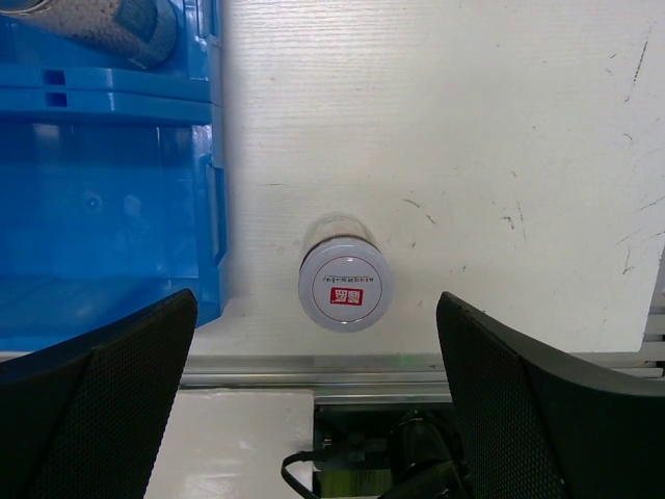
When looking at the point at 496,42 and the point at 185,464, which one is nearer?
the point at 496,42

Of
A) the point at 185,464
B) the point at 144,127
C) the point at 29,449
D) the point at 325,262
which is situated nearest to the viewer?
the point at 29,449

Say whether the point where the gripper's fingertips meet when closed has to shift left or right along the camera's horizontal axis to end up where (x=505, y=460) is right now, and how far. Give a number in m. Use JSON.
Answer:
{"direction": "right", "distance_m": 0.045}

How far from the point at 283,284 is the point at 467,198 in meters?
0.174

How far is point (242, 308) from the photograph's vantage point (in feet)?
1.187

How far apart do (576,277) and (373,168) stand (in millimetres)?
209

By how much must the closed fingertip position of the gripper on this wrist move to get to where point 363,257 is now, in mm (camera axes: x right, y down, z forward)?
(25, -16, 104)

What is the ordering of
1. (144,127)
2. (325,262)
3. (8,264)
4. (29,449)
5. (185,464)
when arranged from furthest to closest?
(185,464) > (8,264) > (144,127) > (325,262) > (29,449)

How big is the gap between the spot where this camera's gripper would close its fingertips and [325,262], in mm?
106

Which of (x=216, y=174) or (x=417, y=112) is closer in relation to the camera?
(x=216, y=174)

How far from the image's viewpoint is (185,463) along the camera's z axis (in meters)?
0.397

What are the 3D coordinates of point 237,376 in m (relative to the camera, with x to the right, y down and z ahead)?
(-0.090, 0.114, 0.381)

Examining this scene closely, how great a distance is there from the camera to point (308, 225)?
0.344 metres

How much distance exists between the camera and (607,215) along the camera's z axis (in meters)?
0.349

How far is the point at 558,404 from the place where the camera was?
70mm

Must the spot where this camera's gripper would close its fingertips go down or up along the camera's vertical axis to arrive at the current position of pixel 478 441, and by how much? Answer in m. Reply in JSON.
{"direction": "down", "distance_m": 0.032}

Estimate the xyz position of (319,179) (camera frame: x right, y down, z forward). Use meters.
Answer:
(-0.011, -0.063, 0.334)

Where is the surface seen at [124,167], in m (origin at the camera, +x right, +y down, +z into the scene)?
(-0.168, -0.070, 0.324)

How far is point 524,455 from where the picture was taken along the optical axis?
0.268 ft

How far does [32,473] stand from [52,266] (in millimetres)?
331

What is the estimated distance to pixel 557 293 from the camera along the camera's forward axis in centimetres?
36.7

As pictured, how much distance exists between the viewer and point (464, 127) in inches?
12.85

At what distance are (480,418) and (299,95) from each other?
0.277 metres

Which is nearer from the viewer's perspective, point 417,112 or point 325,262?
point 325,262

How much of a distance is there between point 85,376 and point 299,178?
266 millimetres

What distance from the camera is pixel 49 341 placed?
247mm

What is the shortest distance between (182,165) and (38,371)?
0.275 metres
